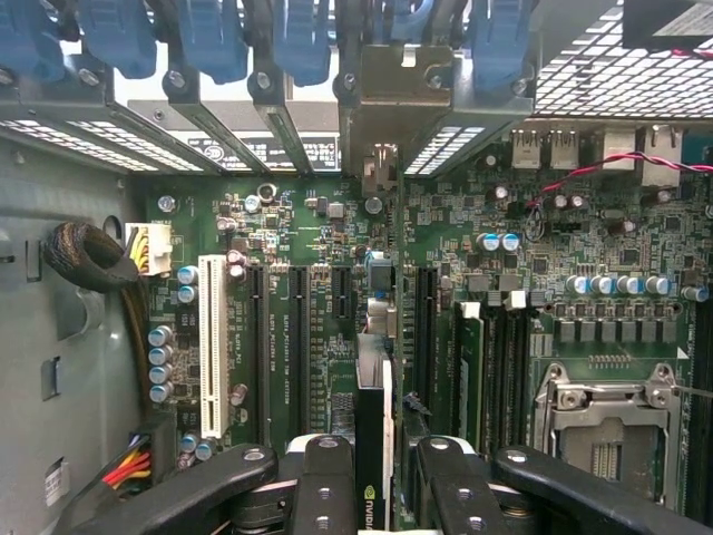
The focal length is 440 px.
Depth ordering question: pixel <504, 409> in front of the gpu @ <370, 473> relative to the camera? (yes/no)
no
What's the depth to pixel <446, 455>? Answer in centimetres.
Maybe 10.1 centimetres.
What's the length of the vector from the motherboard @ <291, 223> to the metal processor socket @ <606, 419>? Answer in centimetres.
18.7 centimetres or so.
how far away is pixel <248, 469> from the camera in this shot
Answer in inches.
Approximately 3.6 inches.
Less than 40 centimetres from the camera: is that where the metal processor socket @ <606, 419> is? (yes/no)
yes
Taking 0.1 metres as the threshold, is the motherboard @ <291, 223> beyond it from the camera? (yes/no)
yes
